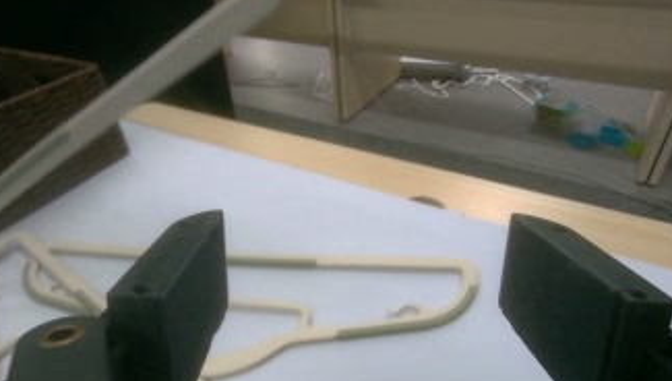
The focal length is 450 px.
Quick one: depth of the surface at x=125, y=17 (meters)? 1.165 m
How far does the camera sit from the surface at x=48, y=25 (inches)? 39.5 in
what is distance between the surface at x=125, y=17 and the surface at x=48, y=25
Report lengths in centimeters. 20.5 cm
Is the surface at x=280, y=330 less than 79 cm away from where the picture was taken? yes
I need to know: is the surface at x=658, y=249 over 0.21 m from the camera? yes
